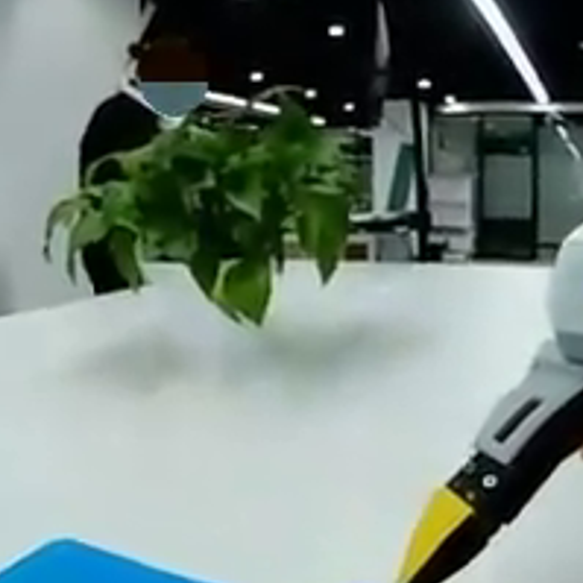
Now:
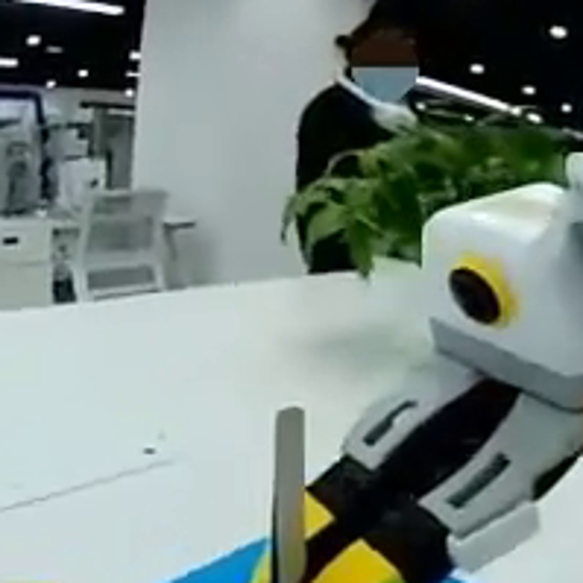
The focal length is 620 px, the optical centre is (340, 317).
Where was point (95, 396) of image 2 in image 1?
out of view
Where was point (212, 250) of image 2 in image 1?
[3, 287]
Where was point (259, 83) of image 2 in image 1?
[38, 109]
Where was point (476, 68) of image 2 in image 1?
[255, 76]
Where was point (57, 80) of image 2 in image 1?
out of view
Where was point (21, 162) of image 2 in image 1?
out of view
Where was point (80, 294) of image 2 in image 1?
out of view
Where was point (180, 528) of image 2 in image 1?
out of view
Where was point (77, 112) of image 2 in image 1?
out of view
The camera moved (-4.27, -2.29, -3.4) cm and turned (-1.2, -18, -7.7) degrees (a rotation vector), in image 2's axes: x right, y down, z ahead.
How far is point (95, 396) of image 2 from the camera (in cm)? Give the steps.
In image 1: out of view, so can't triangulate
Estimated depth ≈ 59.7 cm
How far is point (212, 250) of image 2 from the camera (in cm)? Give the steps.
In image 1: (3, 287)
Lens distortion: too large to triangulate
Estimated depth ≈ 333.7 cm
